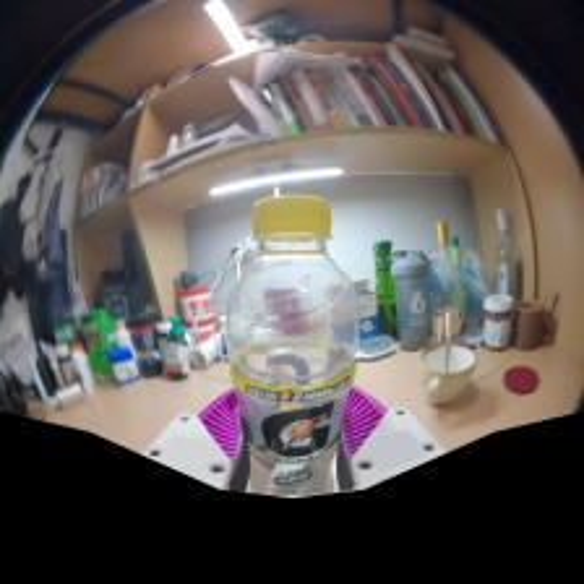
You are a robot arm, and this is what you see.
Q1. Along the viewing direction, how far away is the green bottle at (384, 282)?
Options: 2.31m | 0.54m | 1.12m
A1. 0.54m

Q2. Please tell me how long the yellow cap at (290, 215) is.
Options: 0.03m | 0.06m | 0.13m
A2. 0.03m

